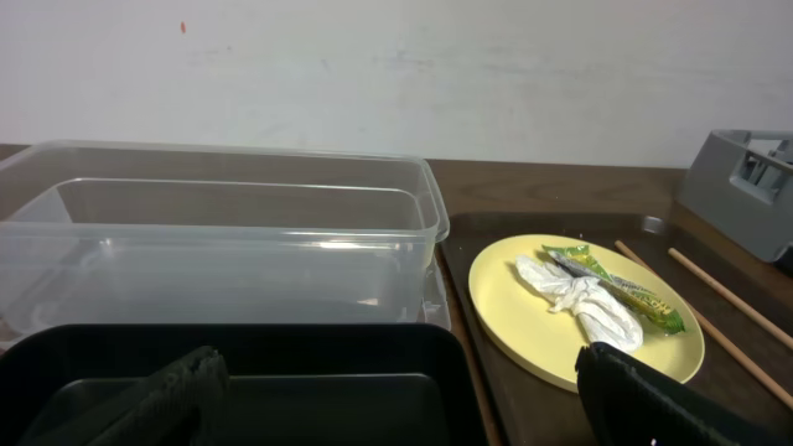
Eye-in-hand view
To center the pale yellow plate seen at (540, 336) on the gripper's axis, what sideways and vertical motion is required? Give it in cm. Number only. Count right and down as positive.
11.4, 15.0

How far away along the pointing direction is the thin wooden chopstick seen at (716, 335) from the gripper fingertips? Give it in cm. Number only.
18.8

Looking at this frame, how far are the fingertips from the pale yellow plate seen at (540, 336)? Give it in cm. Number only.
25.9

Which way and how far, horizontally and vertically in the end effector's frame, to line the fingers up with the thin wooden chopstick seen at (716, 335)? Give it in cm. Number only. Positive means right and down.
26.6, 15.8

